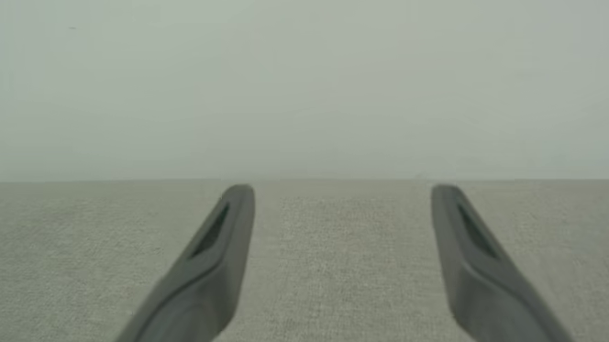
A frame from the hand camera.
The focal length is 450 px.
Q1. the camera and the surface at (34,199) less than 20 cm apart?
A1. no

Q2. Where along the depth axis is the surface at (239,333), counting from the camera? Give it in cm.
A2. 28 cm

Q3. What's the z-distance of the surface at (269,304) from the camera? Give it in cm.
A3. 30 cm

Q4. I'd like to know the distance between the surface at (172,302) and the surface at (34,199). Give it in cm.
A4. 53 cm

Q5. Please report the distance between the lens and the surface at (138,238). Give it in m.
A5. 0.40 m

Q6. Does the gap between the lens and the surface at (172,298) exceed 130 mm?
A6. no

